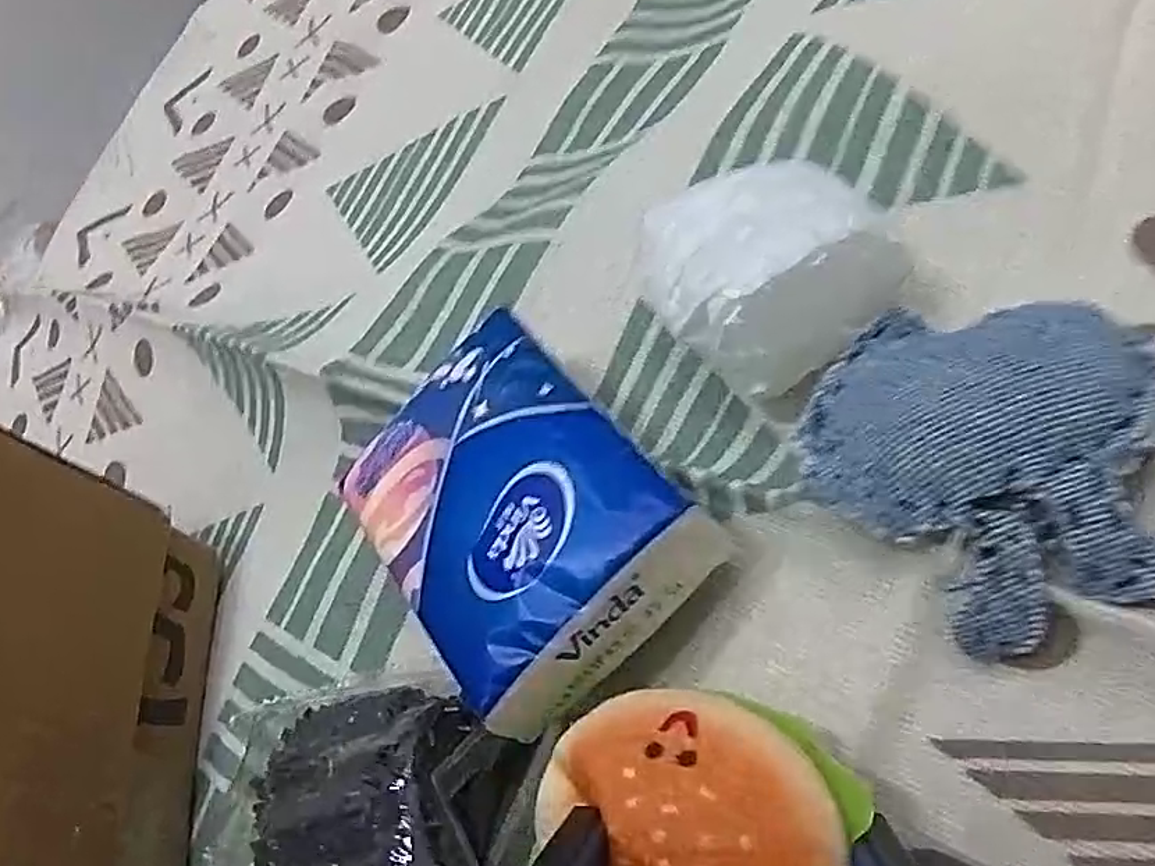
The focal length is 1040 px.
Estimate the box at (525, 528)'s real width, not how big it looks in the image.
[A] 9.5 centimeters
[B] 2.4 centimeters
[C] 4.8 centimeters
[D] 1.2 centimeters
C
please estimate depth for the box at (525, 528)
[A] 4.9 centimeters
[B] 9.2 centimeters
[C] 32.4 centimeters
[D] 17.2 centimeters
D
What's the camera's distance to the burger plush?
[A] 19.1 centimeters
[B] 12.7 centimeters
B
